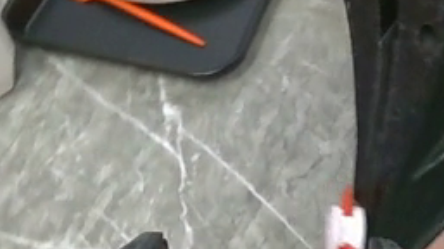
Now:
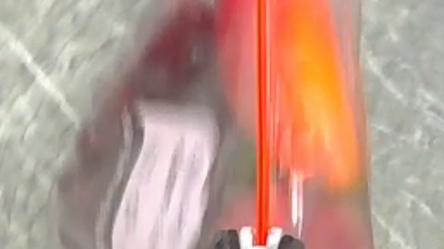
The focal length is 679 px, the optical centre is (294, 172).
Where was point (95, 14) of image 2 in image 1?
[302, 137]
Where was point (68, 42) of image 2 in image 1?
[283, 167]
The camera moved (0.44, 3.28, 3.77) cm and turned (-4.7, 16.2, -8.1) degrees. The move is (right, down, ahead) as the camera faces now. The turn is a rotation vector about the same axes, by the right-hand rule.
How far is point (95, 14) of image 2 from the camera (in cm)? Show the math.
In image 1: (302, 137)
Lens distortion: small
With the camera's turn undone = (302, 137) rotated by (4.7, -16.2, 8.1) degrees = (115, 66)
Shift in y = 66 - 14 = 52 px
Pixels from centre = 66 - 172 = -106 px
Depth = (focal length * move down - pixels from centre * move ahead) / shift = (679 * 3.28 - (-106) * 3.77) / 52 = (2227.12 - (-399.62)) / 52 = 2626.74 / 52 = 50.5 cm
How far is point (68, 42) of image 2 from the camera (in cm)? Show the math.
In image 1: (283, 167)
Lens distortion: small
With the camera's turn undone = (283, 167) rotated by (4.7, -16.2, 8.1) degrees = (90, 94)
Shift in y = 94 - 42 = 52 px
Pixels from centre = 94 - 172 = -78 px
Depth = (focal length * move down - pixels from centre * move ahead) / shift = (679 * 3.28 - (-78) * 3.77) / 52 = (2227.12 - (-294.06)) / 52 = 2521.18 / 52 = 48.5 cm
